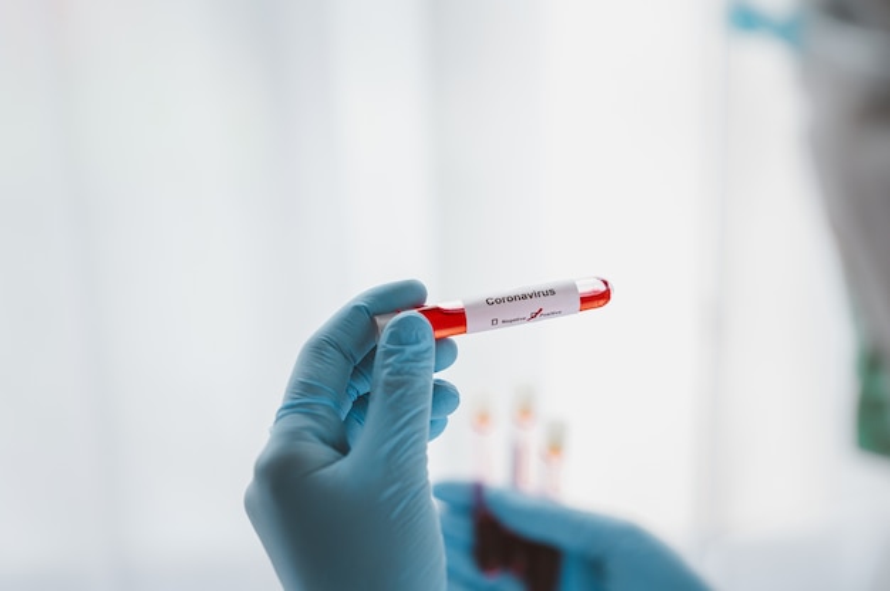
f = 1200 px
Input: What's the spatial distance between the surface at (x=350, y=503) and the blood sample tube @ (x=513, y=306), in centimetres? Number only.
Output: 10.4
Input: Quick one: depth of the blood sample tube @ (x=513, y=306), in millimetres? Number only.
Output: 478
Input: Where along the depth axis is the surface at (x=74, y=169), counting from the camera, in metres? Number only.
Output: 0.633
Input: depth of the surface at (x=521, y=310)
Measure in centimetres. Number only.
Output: 47.9
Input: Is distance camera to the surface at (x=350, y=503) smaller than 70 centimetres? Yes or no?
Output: yes
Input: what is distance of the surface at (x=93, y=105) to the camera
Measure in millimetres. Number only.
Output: 630
